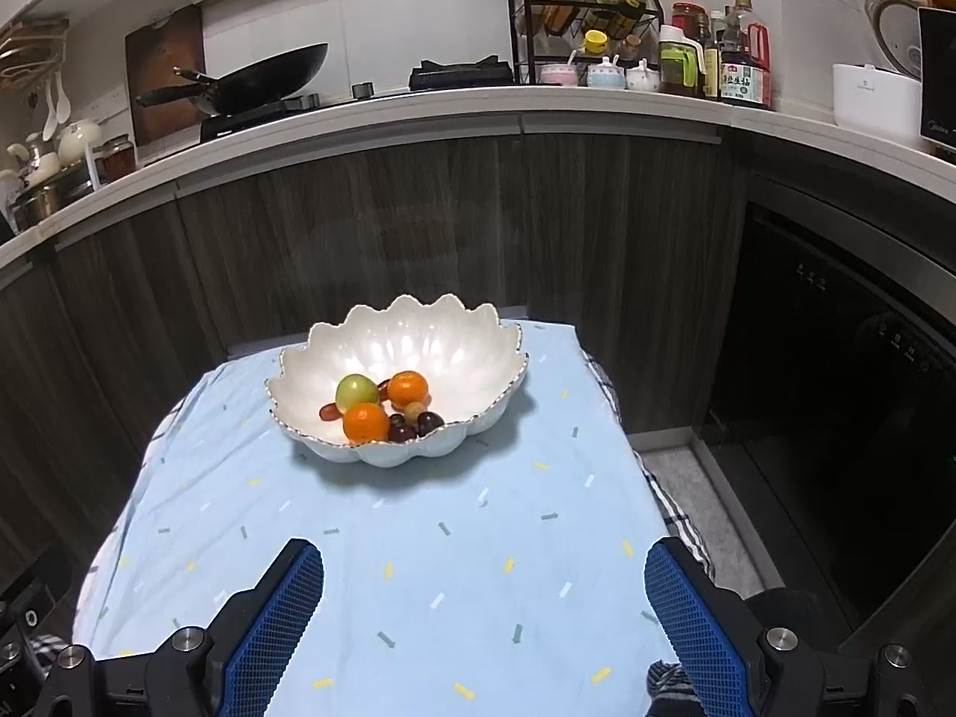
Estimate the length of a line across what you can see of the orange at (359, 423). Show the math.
Real size ≈ 4.7 cm
Edge pixels: (342, 427), (388, 418)
Size in pixels = √((388 - 342)² + (427 - 418)²) = 47 px
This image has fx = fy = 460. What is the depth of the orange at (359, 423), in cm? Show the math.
Depth = focal length · real size / size in pixels = 460 · 4.7 / 47 = 46.0 cm
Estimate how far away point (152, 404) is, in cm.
85.3
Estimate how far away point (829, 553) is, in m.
0.567
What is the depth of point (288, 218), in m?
0.668
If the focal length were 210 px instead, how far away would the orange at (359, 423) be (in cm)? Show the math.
Depth = focal length · real size / size in pixels = 210 · 4.7 / 47 = 21.0 cm
